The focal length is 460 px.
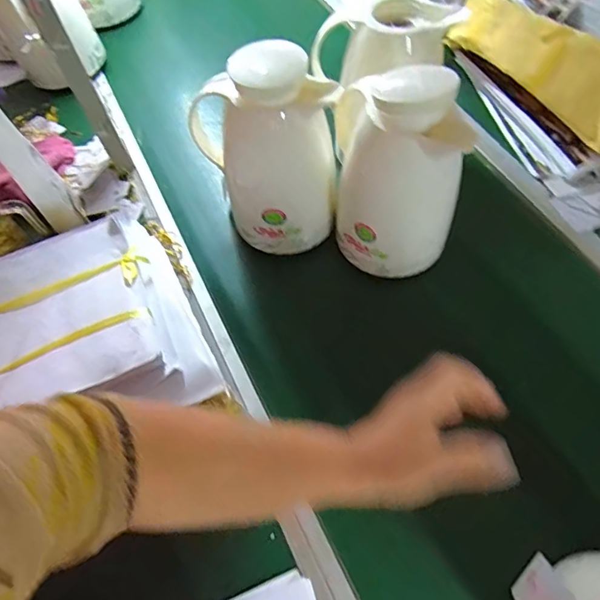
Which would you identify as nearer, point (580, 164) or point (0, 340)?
point (0, 340)

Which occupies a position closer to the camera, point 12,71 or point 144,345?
point 144,345

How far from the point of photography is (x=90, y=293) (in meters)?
0.556

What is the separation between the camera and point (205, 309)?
0.663 m

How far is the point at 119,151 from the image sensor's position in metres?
0.785

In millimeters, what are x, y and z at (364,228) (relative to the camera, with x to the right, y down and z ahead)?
(84, -93, 600)

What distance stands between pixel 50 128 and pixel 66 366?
56.9cm

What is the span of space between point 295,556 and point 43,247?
49.2cm

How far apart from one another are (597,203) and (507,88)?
0.854 ft

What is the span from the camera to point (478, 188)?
633mm

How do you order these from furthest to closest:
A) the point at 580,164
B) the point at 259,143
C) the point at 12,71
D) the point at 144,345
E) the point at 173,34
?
the point at 173,34, the point at 12,71, the point at 580,164, the point at 259,143, the point at 144,345

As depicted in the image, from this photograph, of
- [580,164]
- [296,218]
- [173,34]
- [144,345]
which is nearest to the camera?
[144,345]

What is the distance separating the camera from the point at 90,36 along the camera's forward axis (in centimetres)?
91.1

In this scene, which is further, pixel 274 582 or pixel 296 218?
pixel 296 218

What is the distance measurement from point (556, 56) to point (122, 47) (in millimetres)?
913

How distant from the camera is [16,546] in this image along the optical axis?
9.44 inches

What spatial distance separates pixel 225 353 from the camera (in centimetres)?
62.6

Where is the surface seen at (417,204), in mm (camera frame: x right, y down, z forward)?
(144, -117, 569)

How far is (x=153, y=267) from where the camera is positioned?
60.4cm

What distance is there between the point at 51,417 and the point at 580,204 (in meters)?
0.755

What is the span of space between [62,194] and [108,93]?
0.316m

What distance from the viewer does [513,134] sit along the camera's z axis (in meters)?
0.813

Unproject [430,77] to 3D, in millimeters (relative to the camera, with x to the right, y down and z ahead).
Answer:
(135, -229, 478)
